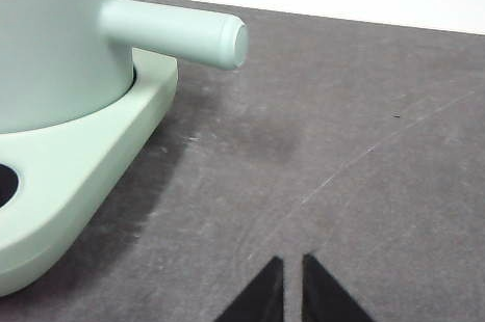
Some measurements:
How long is it, the handle? No need to be exact.
Answer: 9 cm.
How about the handle, does it exceed 7 cm across? Write 1 for yes and 0 for no.
Answer: 0
How far away does the handle sit from the point where this was shot? No need to be exact.
Answer: Maybe 27 cm.
